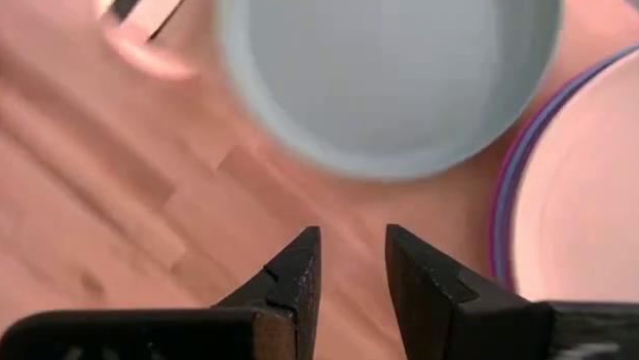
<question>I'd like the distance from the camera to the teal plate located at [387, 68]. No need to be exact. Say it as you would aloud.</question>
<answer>eight inches</answer>
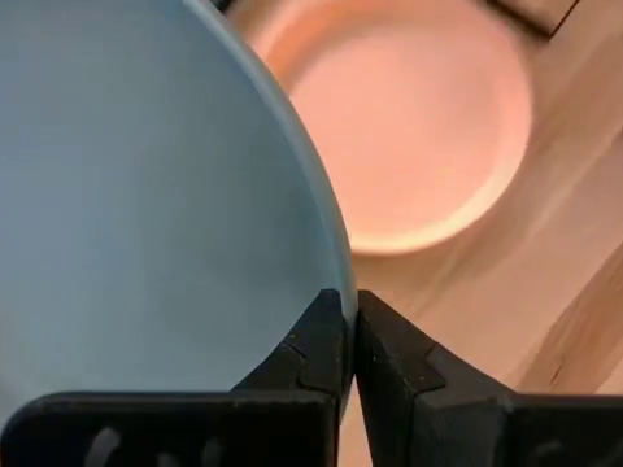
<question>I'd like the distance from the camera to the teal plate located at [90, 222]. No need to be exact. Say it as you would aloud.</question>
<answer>five inches</answer>
